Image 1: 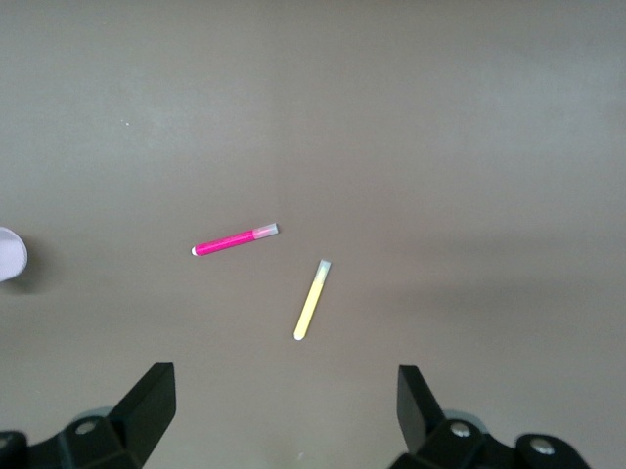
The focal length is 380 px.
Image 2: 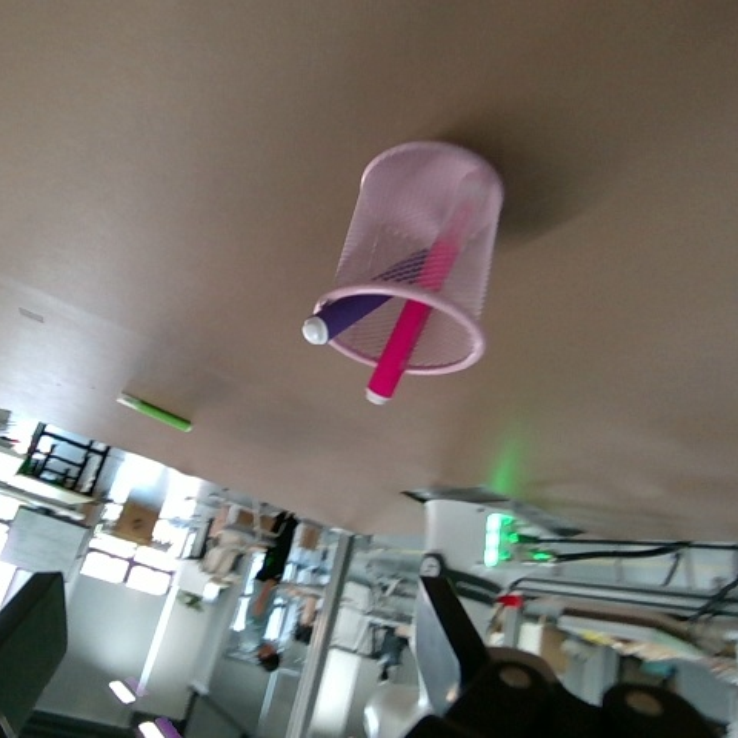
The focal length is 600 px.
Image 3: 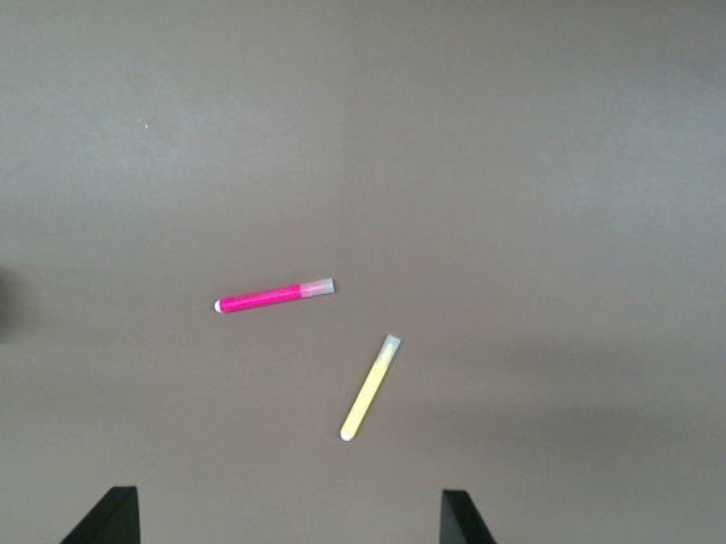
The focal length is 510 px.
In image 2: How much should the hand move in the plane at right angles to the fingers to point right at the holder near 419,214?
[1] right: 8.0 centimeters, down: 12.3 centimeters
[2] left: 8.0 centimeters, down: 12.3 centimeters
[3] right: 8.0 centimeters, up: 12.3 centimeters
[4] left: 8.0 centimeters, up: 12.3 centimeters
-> 3
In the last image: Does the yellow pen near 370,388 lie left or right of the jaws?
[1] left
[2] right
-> 2
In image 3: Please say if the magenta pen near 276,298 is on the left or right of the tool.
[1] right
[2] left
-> 2
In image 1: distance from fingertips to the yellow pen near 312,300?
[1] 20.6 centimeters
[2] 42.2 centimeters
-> 2
